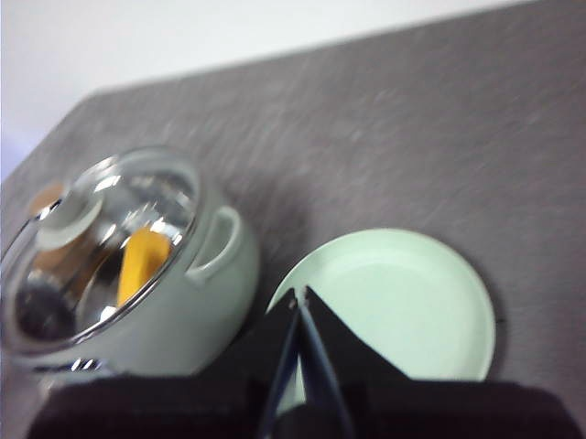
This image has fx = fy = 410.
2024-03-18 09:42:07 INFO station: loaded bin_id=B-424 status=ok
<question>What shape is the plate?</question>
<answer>Round</answer>
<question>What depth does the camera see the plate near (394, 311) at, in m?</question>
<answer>0.38</answer>
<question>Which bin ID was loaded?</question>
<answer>B-424</answer>
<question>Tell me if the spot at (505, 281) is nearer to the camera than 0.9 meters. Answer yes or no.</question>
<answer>yes</answer>
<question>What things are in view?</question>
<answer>A pot with a clear lid and something yellow showing through it, a pale green plate, and the dark gripper on a dark surface.</answer>
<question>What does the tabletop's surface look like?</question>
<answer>It is dark greyish brown with a faint, fine grain.</answer>
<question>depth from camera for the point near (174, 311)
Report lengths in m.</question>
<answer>0.34</answer>
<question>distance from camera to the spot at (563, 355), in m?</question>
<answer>0.31</answer>
